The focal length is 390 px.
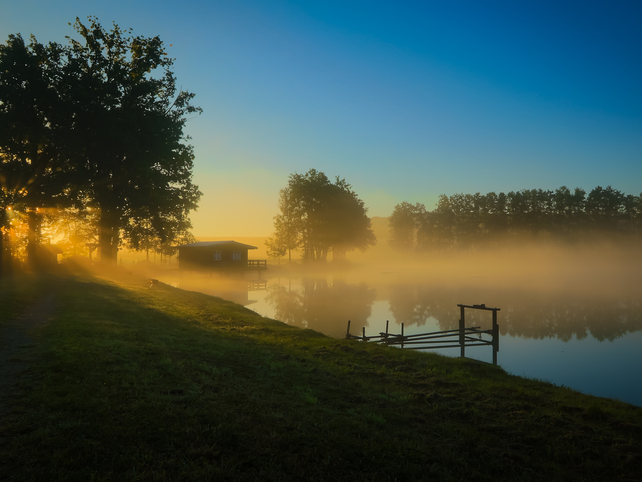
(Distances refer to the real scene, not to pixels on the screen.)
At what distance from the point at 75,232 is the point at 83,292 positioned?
43.9 meters

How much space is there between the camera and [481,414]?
886 cm

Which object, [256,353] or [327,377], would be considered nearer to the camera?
[327,377]

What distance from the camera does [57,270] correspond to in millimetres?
36892

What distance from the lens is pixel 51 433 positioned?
5695mm

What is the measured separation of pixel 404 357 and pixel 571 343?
1595 centimetres

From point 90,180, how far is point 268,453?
3671 cm

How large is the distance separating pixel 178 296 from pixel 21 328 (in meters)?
14.0

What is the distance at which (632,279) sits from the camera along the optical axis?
210 ft

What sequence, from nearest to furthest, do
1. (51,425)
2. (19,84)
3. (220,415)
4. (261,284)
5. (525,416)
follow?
(51,425)
(220,415)
(525,416)
(19,84)
(261,284)

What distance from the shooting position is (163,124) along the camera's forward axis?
35.8 m

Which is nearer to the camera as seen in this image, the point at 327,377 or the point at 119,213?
the point at 327,377

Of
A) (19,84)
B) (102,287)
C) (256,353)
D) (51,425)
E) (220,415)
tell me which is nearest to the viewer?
(51,425)

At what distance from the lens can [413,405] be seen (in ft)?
29.9

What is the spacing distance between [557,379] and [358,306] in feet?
70.1

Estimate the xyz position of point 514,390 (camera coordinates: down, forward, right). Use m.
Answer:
(4.37, 11.29, 5.67)

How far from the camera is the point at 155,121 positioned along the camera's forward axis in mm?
35812

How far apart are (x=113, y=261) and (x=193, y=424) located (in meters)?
41.5

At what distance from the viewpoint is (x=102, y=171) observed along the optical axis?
36.3 m

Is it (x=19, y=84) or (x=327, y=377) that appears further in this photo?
(x=19, y=84)

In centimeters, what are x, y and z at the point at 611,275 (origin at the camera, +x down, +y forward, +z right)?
(652, 7166, 5450)

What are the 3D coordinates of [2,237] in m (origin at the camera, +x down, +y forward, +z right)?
(-0.29, 33.17, -26.20)

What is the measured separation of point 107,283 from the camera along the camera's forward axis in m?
29.9
